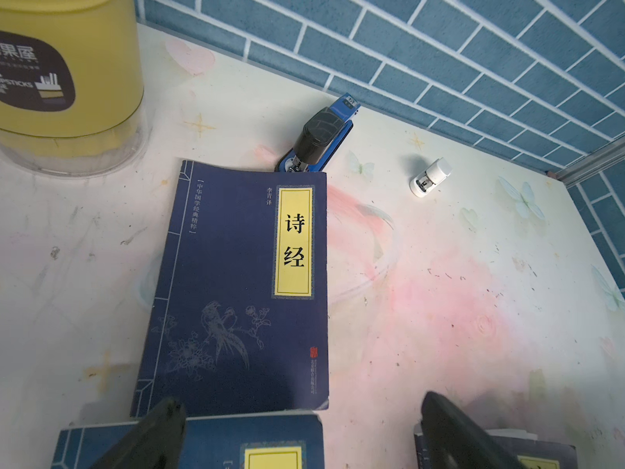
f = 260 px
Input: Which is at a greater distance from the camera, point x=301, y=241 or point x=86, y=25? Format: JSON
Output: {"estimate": "point x=301, y=241"}
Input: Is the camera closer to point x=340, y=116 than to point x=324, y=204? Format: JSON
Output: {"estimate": false}
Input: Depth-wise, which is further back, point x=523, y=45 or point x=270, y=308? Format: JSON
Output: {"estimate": "point x=523, y=45"}
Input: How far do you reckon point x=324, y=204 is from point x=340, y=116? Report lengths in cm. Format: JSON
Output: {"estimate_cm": 10.4}
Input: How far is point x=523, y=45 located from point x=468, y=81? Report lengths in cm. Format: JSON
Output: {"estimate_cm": 6.7}
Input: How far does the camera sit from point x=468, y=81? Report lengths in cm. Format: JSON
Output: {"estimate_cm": 42.2}
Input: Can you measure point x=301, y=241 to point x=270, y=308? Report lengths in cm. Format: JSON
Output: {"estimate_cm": 5.8}
